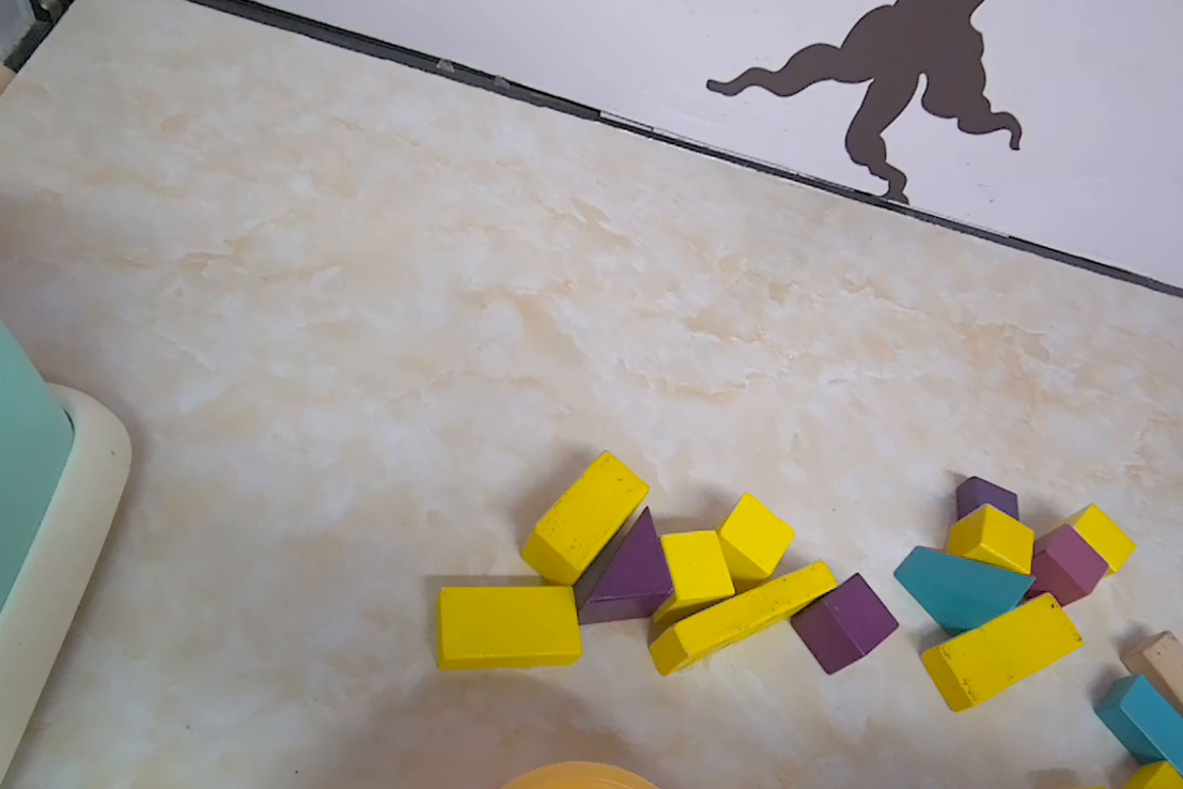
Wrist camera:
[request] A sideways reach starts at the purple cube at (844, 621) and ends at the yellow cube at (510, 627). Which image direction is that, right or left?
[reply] Left.
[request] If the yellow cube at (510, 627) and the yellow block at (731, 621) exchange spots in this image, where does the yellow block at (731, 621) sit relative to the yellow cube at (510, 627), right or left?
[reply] Left.
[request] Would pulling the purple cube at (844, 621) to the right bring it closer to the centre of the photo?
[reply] No.
